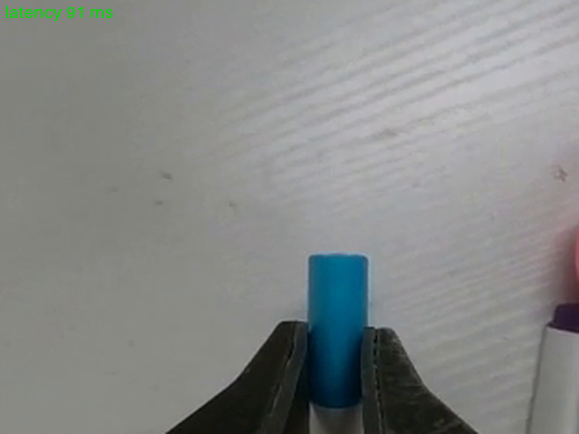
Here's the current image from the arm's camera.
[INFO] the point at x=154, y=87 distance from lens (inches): 7.6
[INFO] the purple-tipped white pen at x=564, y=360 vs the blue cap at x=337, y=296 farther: purple-tipped white pen
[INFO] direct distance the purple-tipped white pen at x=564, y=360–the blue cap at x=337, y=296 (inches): 2.7
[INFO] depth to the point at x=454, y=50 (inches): 7.3
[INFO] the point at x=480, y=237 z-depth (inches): 7.1
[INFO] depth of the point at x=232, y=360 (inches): 7.3
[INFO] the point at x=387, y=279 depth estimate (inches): 7.2
